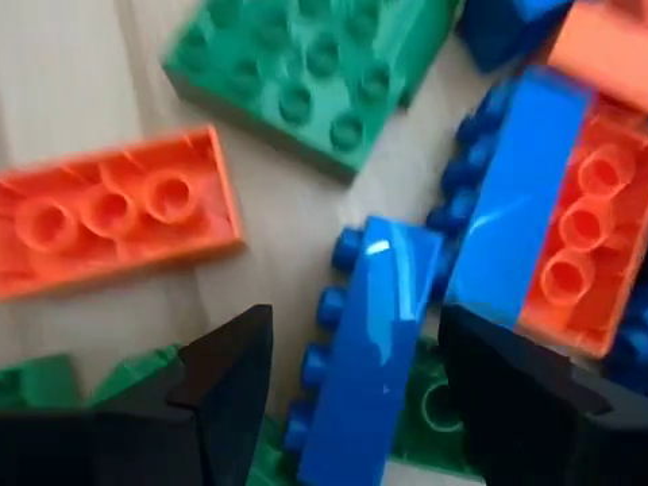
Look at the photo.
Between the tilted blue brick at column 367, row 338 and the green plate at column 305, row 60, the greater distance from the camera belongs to the green plate.
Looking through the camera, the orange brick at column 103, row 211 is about 11.3 centimetres away.
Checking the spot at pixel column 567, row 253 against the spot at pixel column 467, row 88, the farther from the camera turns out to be the spot at pixel column 467, row 88.
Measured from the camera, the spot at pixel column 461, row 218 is 11.4 centimetres away.
